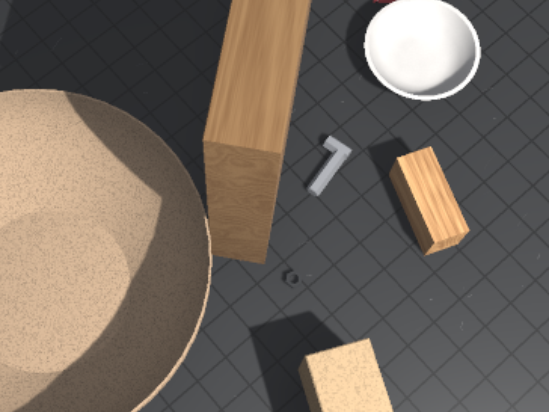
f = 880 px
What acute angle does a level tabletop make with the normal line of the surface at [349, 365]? 90 degrees
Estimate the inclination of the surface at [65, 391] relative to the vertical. 56 degrees
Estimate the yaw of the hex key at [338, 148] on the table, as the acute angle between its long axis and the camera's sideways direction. 55 degrees
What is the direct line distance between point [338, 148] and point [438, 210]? 8.0cm
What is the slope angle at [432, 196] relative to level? 0 degrees
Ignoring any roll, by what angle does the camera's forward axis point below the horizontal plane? 71 degrees
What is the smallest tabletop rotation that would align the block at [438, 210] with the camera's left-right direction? 70 degrees
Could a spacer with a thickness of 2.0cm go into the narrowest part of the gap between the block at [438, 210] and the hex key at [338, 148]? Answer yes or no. yes
